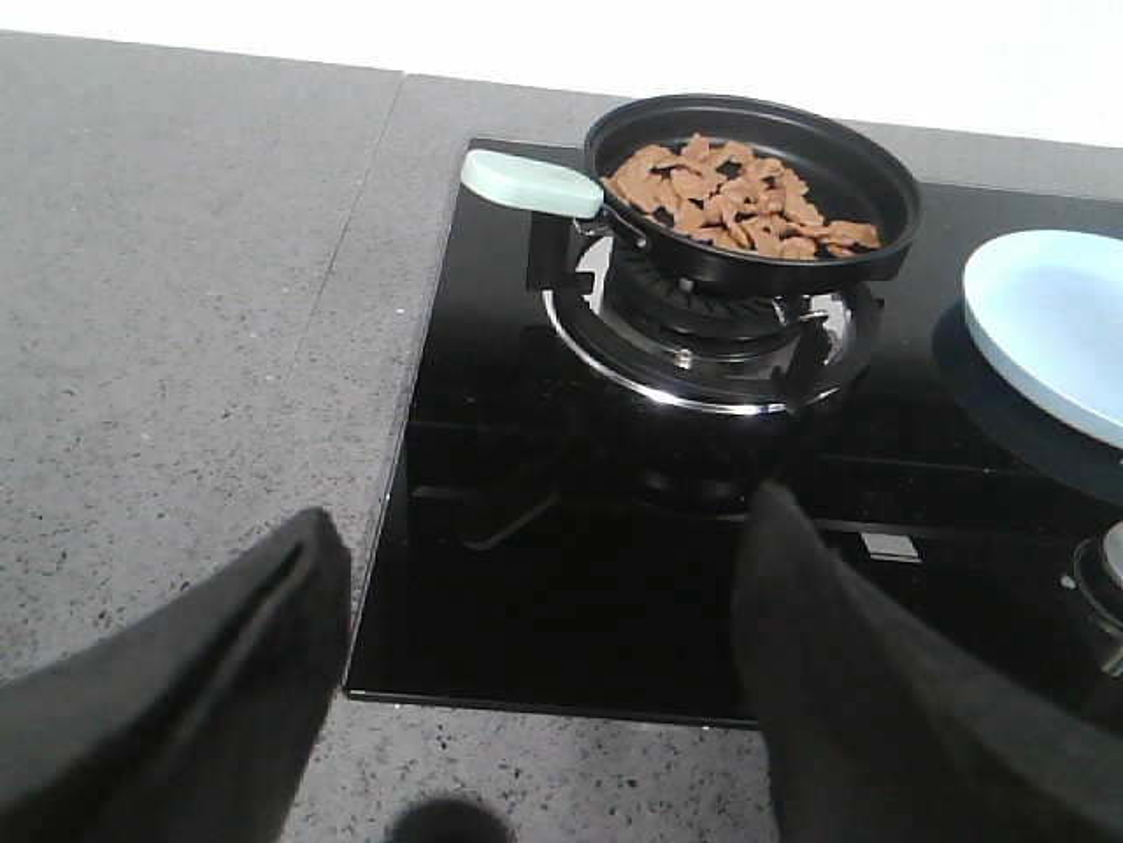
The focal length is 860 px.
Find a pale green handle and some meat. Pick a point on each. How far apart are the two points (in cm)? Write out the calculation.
Pale green handle: at (509, 180), depth ≈ 32.2 cm
Meat: at (734, 201), depth ≈ 42.5 cm
Gap across the image ≈ 10.5 cm
Depth gap = 42.5 − 32.2 = 10.3 cm
Distance = √(gap across the image² + depth gap²) = √(10.5² + 10.3²) = 14.7 cm
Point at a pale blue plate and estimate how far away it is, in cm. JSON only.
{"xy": [1043, 290], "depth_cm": 50.9}
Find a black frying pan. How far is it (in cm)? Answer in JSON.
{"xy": [860, 183], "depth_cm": 45.0}
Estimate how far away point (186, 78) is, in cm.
62.5
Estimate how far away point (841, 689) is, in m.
0.091
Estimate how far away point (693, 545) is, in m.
0.356
